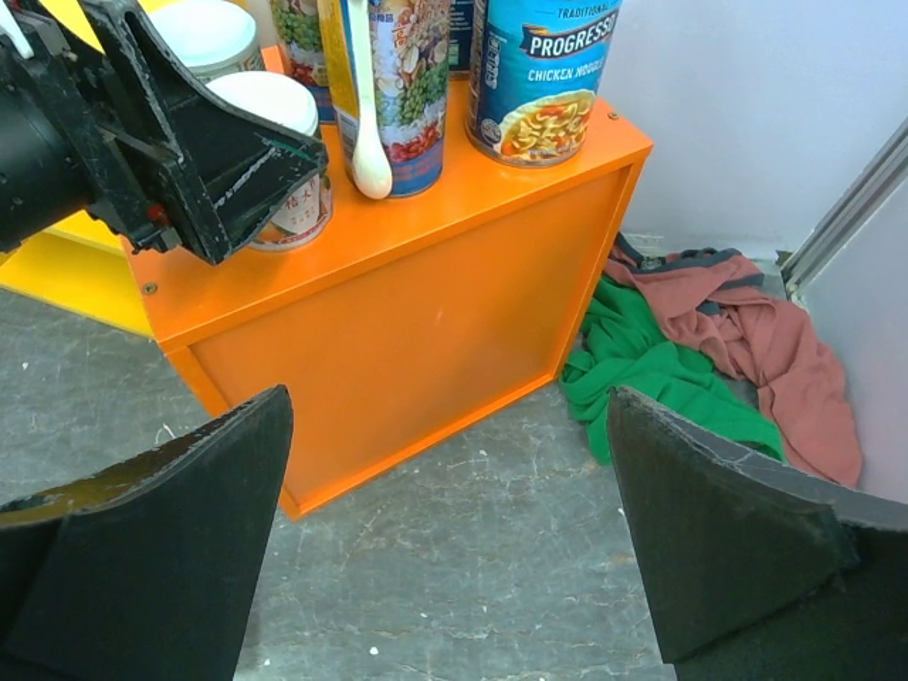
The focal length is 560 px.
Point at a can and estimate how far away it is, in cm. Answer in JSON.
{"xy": [541, 50], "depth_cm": 30.2}
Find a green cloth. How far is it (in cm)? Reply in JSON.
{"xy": [626, 351], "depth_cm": 65.9}
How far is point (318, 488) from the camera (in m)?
0.56
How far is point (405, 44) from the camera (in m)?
0.27
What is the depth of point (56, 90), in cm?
18.1
